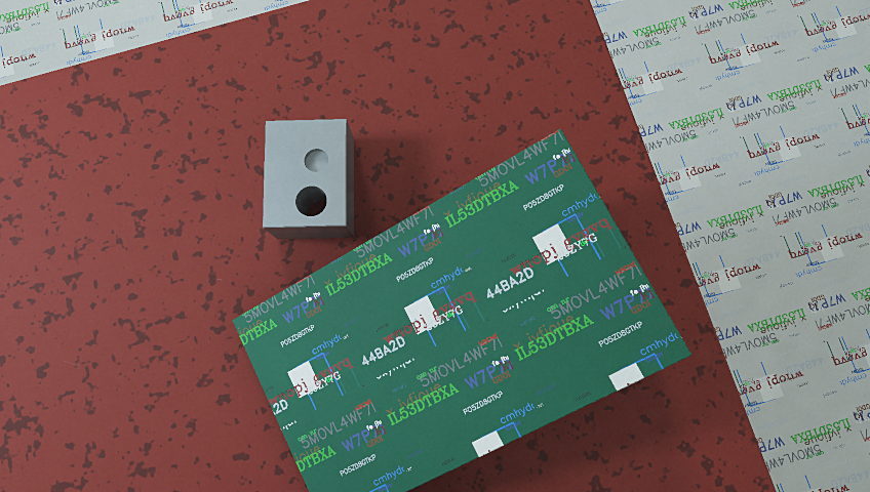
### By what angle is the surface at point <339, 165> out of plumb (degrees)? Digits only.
90

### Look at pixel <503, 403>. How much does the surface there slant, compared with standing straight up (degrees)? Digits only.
74

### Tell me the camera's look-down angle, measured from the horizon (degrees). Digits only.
79

